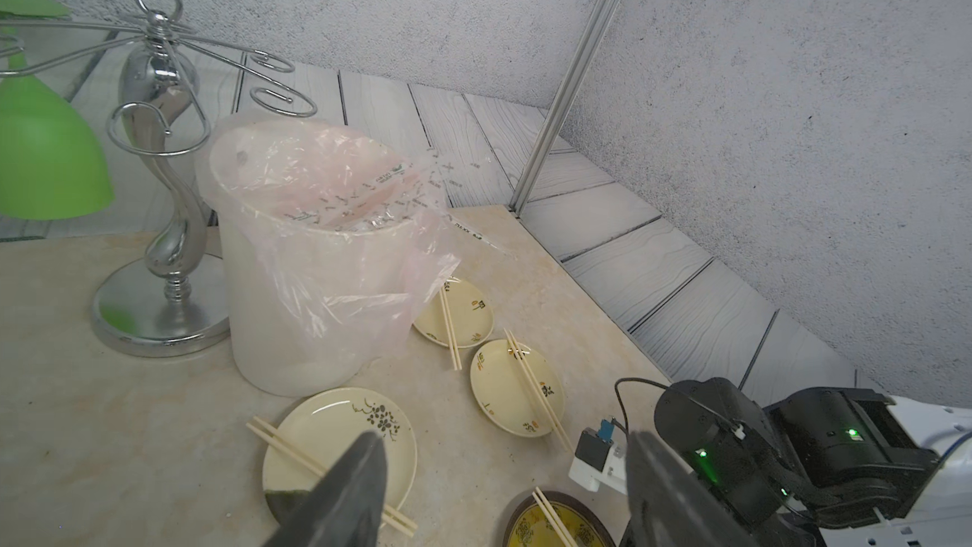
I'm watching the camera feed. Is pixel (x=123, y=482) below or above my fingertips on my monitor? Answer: Below.
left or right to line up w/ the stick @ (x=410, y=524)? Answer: Left.
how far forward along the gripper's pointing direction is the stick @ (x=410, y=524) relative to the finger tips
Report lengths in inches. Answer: About 6.0 in.
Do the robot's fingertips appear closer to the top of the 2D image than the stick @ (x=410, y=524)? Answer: Yes.
